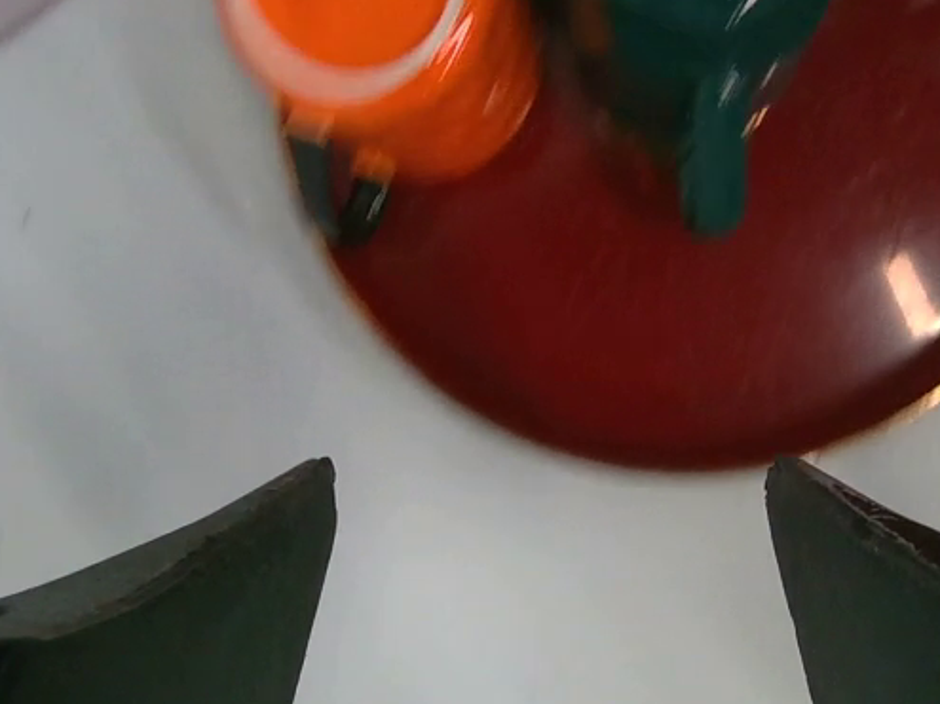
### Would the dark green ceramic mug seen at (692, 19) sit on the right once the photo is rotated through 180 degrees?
No

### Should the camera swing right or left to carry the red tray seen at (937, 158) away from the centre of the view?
Left

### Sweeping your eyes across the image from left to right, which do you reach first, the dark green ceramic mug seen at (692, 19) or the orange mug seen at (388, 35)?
The orange mug

